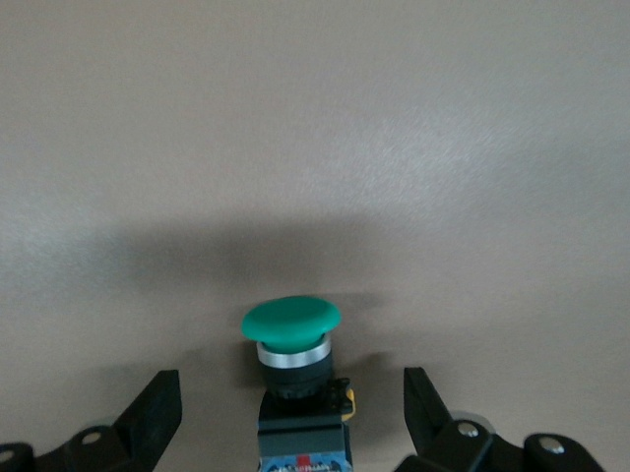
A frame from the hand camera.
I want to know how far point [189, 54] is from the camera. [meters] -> 0.162
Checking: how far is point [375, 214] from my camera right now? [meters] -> 0.164
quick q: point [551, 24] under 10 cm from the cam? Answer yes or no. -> No.
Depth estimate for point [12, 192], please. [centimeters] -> 16.8
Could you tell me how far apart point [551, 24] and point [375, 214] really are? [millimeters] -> 108
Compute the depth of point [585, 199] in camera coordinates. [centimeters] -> 16.1
